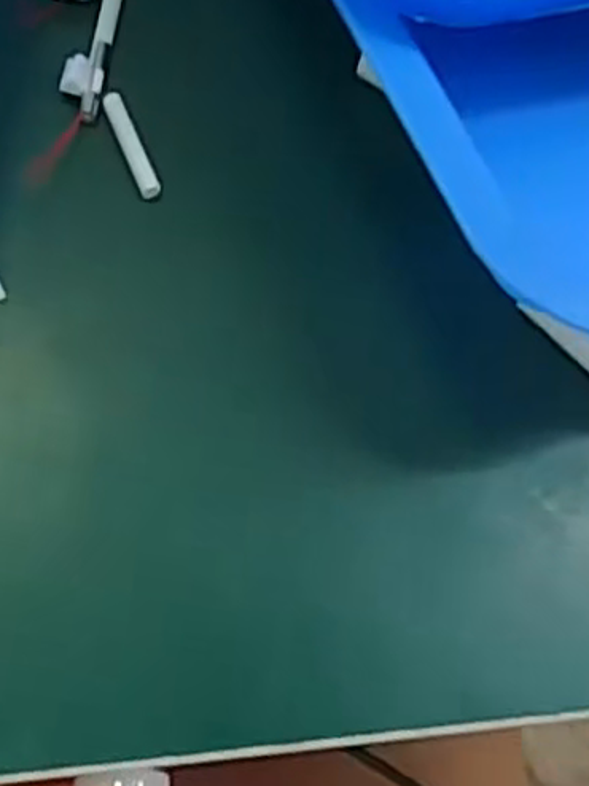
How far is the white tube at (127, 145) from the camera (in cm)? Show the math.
Endpoints: (107, 92), (154, 199)
True span ≈ 3.0 cm
Span in pixels = √((154 - 107)² + (199 - 92)²) = 117 px
Focal length ≈ 1040 px
Distance = focal length · true span / span in pixels = 1040 · 3.0 / 117 = 26.7 cm
